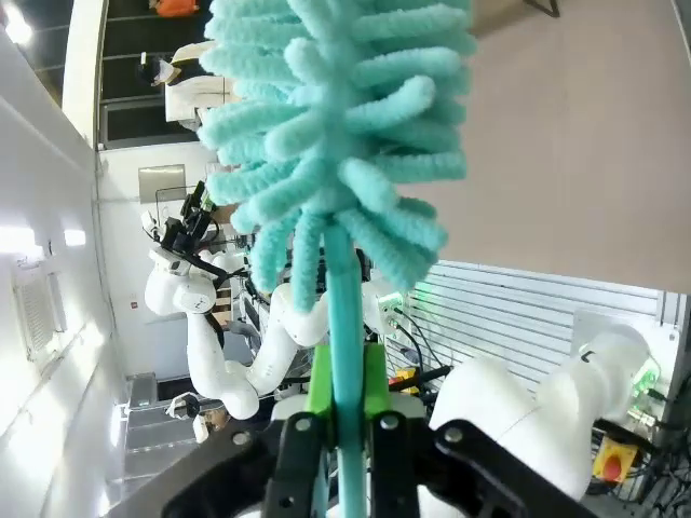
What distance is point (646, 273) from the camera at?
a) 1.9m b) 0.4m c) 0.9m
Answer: b
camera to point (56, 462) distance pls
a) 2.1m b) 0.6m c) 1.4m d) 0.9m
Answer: a
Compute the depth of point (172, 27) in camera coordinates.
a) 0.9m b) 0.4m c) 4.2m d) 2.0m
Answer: c
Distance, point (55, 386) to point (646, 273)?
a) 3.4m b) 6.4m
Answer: a
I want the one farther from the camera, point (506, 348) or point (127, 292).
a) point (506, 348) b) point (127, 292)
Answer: b
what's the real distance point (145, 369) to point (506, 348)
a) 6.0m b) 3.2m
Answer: a
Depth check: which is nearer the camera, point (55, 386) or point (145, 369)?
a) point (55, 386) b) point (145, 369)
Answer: a
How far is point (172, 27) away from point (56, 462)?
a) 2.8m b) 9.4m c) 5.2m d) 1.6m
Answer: c
